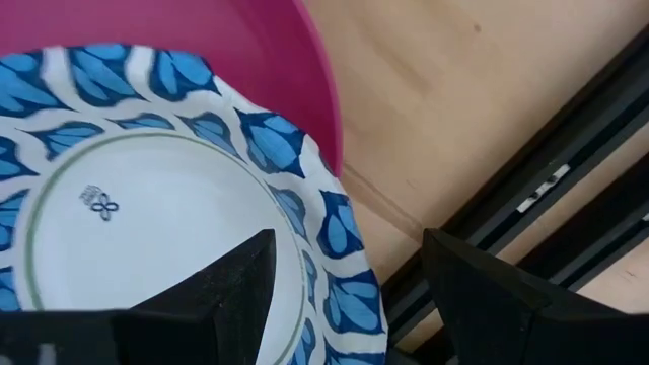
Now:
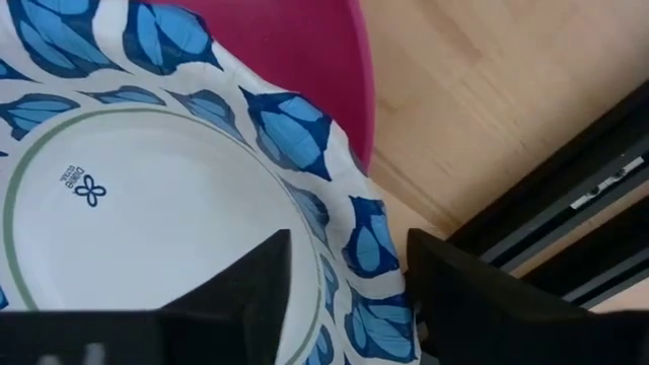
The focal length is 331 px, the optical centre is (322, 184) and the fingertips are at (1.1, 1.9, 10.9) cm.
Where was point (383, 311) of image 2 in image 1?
[352, 288]
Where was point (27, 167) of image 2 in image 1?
[53, 187]
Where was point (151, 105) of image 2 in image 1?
[163, 130]
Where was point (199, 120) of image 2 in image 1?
[201, 141]
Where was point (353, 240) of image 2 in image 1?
[325, 227]
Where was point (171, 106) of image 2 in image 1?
[179, 130]
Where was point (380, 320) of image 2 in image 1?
[350, 296]
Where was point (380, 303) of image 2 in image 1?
[350, 280]
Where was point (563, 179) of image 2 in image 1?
[508, 187]
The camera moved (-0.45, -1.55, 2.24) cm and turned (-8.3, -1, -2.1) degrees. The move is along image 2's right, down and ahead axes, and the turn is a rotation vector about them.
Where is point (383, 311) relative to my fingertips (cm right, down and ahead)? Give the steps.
In image 1: (352, 288)
Lens distortion: small
Corrected for the turn = (352, 288) rotated by (8.3, 1, 2.1) degrees = (354, 238)
Shift in y = 238 − 311 = -73 px
Pixels from centre = 238 − 184 = 54 px
Depth = (focal length × move down − pixels from centre × move ahead) / shift = (331 × (-1.55) − 54 × 2.24) / (-73) = (-513.05 − 120.96) / (-73) = -634.01 / (-73) = 8.7 cm
Right of the camera = (x − centre x) × depth / focal length = (383 − 322) × 8.7 / 331 = 1.6 cm
Down from the camera = (y − centre y) × depth / focal length = (311 − 184) × 8.7 / 331 = 3.3 cm
Offset = (right, down, depth) − fingertips = (1.6, 3.3, 8.7) − (1.1, 1.9, 10.9) = (0.5, 1.4, -2.2) cm
Between the fingers? maybe
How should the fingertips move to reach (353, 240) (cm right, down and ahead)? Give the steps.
In image 1: (325, 227)
Lens distortion: small
Corrected for the turn = (325, 227) rotated by (8.3, 1, 2.1) degrees = (330, 179)
Shift in y = 179 − 240 = -61 px
Pixels from centre = 179 − 184 = -5 px
Depth = (focal length × move down − pixels from centre × move ahead) / shift = (331 × (-1.55) − (-5) × 2.24) / (-61) = (-513.05 − (-11.2)) / (-61) = -501.85 / (-61) = 8.2 cm
Right of the camera = (x − centre x) × depth / focal length = (353 − 322) × 8.2 / 331 = 0.8 cm
Down from the camera = (y − centre y) × depth / focal length = (240 − 184) × 8.2 / 331 = 1.4 cm
Offset = (right, down, depth) − fingertips = (0.8, 1.4, 8.2) − (1.1, 1.9, 10.9) = (-0.3, -0.5, -2.7) cm
Between the fingers? maybe
